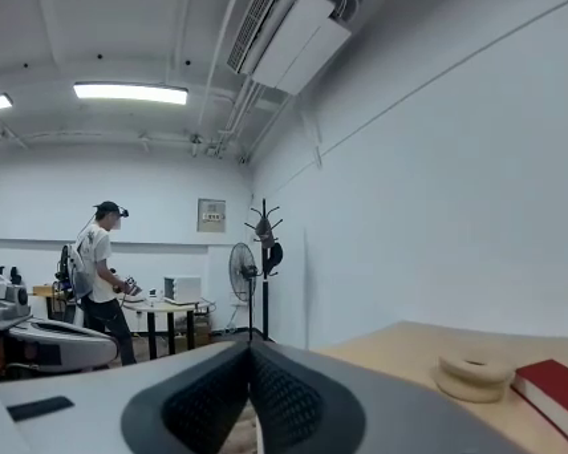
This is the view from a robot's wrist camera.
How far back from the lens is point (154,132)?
2.5m
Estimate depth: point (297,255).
2.1m
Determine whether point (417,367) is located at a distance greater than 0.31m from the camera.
Yep
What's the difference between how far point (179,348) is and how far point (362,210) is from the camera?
0.6m
